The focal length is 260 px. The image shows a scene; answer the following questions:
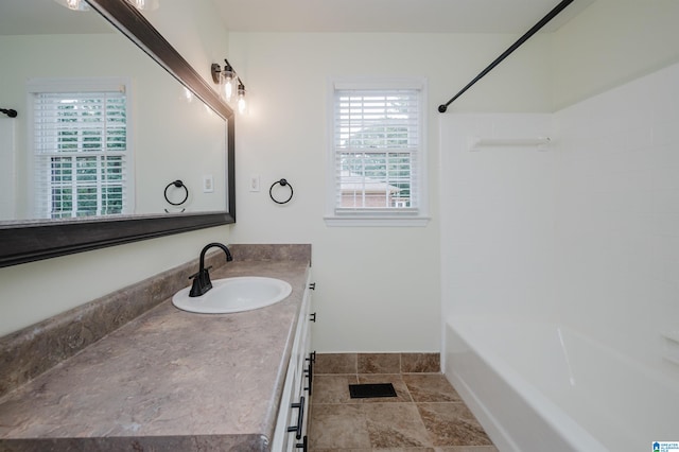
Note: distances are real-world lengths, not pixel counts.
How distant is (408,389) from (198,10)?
273 cm

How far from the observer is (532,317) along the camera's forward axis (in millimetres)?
2006

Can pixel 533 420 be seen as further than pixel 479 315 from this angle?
No

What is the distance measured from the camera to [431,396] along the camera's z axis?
1.77 m

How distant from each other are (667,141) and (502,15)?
1248mm

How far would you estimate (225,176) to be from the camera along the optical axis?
5.95ft

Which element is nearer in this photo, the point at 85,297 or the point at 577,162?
the point at 85,297

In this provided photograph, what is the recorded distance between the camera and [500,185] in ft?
6.54

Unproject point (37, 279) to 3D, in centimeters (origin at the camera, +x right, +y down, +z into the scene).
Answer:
(-77, 14, 67)

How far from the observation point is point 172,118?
3.98ft

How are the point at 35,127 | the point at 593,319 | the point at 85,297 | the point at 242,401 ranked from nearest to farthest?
1. the point at 242,401
2. the point at 35,127
3. the point at 85,297
4. the point at 593,319

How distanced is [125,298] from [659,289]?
2479 millimetres

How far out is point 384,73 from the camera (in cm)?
197

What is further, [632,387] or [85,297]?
[632,387]

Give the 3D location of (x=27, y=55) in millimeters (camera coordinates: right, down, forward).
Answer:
(-745, -406, 626)

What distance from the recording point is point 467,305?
2010 mm

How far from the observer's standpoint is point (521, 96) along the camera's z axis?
6.56 ft

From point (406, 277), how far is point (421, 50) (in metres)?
1.72

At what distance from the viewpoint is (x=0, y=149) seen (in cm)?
57

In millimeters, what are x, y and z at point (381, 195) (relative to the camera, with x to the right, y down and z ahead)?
(324, -234, 2029)

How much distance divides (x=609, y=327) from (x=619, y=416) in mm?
483

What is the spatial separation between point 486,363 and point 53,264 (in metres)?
1.88

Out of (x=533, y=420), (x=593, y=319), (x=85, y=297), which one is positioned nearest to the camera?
(x=85, y=297)
